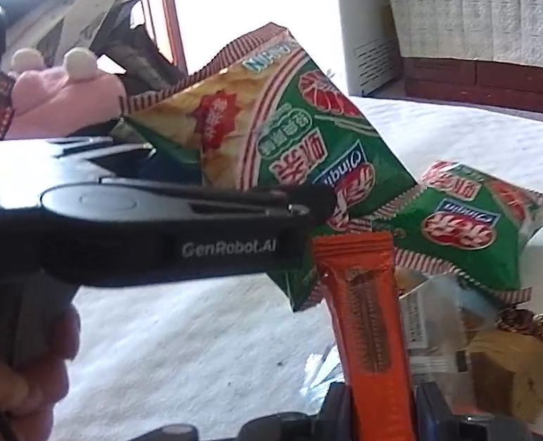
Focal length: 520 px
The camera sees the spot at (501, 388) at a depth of 21.6cm.
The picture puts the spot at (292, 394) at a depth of 27.9cm.
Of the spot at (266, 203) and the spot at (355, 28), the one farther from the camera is the spot at (355, 28).
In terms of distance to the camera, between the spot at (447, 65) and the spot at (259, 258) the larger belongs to the spot at (447, 65).
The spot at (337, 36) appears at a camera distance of 202.5cm.
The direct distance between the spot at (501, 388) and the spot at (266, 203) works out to 14.0cm.
